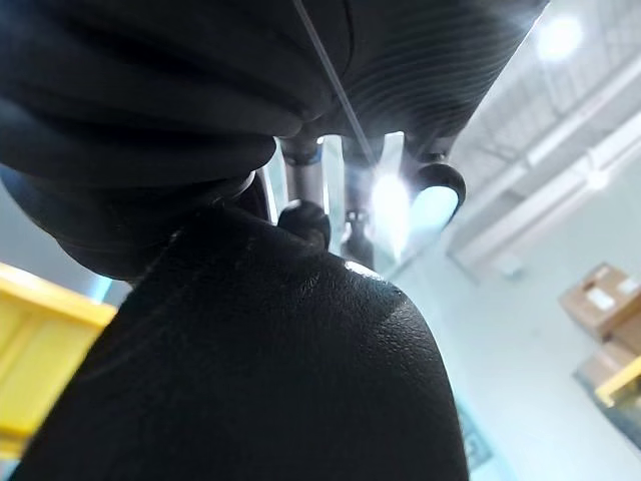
Let me know the depth of the black housing seen at <249, 362>. Answer in cm. Return JSON.
Answer: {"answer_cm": 5.0}
Let me know the depth of the spot at <346, 448>. Answer in cm. Return JSON.
Answer: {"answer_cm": 4.5}
Let me know the depth of the spot at <18, 175>. Answer in cm. Return JSON.
Answer: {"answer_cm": 6.0}
Let me know the depth of the spot at <274, 131>. Answer in cm. Return JSON.
Answer: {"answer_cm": 6.8}
